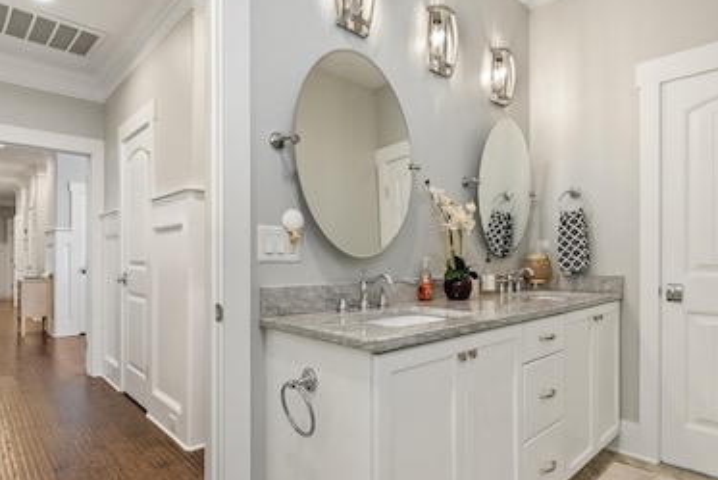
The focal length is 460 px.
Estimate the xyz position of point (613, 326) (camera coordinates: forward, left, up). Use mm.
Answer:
(2374, -1373, -467)

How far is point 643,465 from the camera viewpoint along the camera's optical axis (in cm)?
230

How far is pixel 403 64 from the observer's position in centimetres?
215

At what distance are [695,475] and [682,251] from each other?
1124 mm

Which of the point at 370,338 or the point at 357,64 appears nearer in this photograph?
the point at 370,338

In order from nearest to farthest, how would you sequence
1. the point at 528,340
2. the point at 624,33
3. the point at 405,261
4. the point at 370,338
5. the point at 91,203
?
the point at 370,338 < the point at 528,340 < the point at 405,261 < the point at 624,33 < the point at 91,203

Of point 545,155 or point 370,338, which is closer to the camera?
point 370,338

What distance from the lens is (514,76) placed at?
2753mm

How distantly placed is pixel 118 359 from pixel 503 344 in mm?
3303

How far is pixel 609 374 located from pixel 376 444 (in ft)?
5.69

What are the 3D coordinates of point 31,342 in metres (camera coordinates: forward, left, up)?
(5.80, 3.95, -1.25)

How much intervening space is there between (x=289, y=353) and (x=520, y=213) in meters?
1.83

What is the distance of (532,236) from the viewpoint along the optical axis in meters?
2.88

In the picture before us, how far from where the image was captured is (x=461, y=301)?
2144mm

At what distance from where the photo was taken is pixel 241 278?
5.02ft

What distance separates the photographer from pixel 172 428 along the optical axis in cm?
282

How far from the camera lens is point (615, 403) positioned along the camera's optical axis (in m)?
2.39

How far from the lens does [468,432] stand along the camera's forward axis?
1.41 m

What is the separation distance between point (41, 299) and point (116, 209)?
343cm

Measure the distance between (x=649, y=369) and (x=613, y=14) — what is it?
201 centimetres

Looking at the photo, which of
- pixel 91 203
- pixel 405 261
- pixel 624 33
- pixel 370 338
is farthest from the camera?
pixel 91 203

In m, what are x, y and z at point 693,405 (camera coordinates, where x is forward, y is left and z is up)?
(2.23, -1.72, -0.85)

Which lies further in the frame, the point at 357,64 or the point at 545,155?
the point at 545,155
